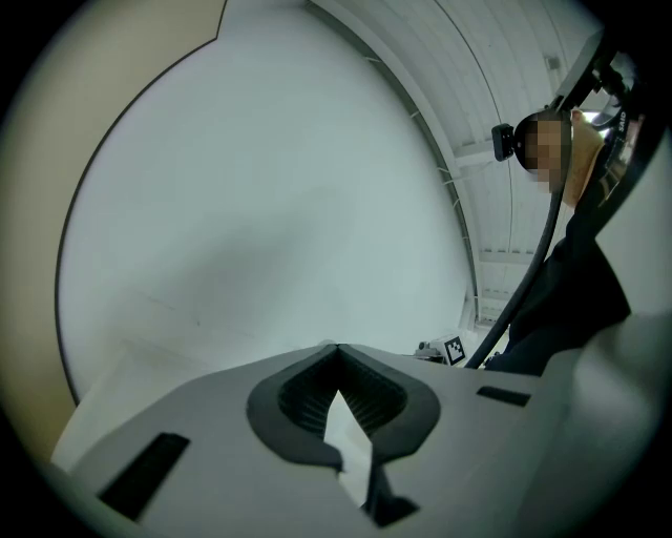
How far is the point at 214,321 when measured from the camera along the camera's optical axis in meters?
0.361

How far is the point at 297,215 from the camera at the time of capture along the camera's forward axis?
0.500 meters

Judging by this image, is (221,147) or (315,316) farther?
(315,316)

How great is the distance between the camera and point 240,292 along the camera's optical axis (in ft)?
1.333

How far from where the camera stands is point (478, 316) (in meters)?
4.611

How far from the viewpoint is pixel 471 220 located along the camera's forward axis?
63.81 inches

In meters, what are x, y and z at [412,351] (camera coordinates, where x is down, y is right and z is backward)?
(0.666, 0.610, -1.116)

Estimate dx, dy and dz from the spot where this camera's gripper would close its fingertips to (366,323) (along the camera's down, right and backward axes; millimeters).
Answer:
(212, 143, -630)

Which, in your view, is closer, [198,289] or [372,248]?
[198,289]

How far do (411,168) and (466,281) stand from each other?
265.7 centimetres

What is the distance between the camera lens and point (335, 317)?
62.0 cm

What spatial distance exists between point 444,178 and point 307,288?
1871 millimetres

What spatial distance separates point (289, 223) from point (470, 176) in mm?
2045

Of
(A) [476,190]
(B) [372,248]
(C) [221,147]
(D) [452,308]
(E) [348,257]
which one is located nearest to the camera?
(C) [221,147]

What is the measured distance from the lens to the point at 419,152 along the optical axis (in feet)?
3.537

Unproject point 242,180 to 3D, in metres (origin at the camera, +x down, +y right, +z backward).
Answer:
(-0.254, -0.269, -0.382)

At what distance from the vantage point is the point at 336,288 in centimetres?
61.4

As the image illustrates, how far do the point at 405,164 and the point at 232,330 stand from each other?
4.248 feet

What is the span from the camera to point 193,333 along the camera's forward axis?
12.75 inches

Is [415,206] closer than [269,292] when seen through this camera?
No

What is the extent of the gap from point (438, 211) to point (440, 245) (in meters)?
0.322

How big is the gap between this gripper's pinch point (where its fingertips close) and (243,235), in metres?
0.421

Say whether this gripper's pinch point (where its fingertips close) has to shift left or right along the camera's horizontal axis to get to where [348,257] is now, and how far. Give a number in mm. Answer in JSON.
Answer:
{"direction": "right", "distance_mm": 42}

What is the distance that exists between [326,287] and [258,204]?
1.182 ft

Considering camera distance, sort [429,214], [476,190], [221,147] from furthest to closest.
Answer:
1. [476,190]
2. [429,214]
3. [221,147]

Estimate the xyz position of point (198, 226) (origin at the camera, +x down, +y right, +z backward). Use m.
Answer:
(-0.109, -0.352, -0.328)

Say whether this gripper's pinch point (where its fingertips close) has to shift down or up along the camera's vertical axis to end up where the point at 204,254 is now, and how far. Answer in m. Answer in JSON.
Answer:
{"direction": "up", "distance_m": 0.089}
